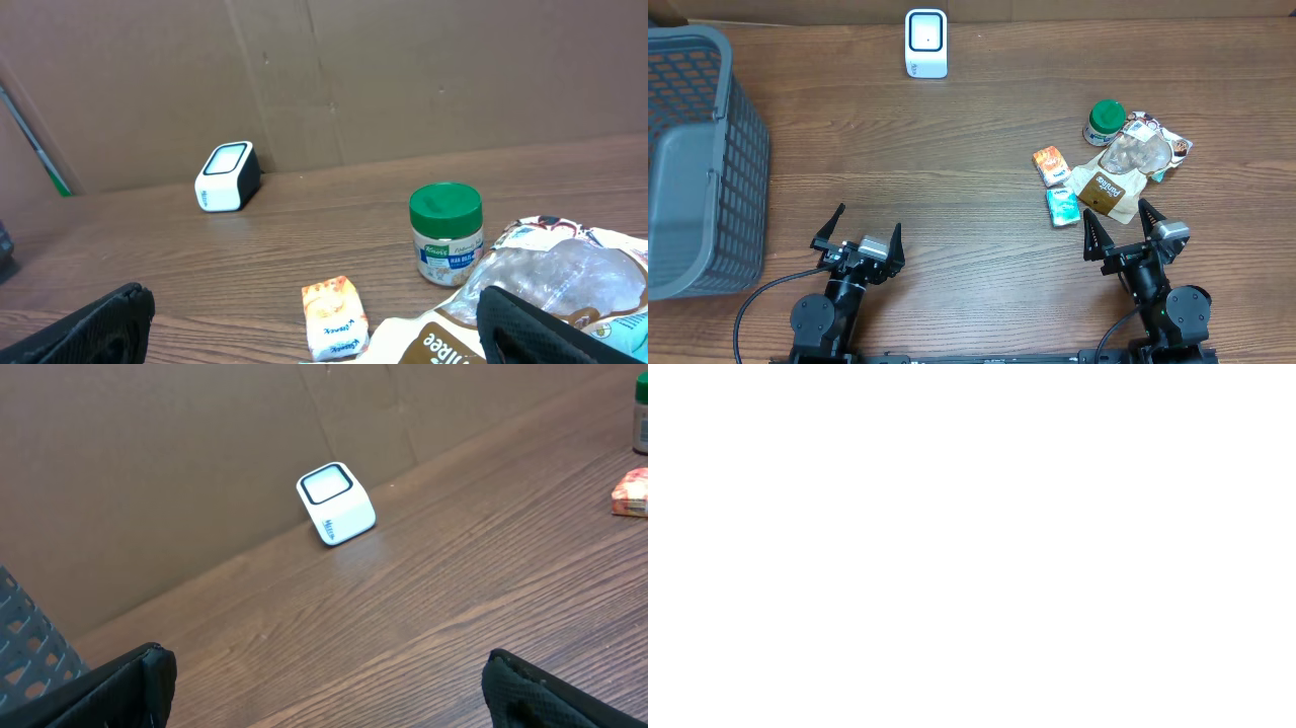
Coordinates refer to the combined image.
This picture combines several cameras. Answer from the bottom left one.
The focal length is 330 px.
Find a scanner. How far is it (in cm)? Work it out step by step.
Location: (336, 504)
Opposite edges: (309, 516), (363, 489)
Size in the image = √((363 - 309)² + (516 - 489)²) = 60 px
Real size ≈ 9.0 cm
Distance = focal length × real size / size in the image = 330 × 9.0 / 60 = 49.5 cm
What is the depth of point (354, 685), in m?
0.283
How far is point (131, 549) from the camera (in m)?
0.601
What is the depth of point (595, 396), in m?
0.549
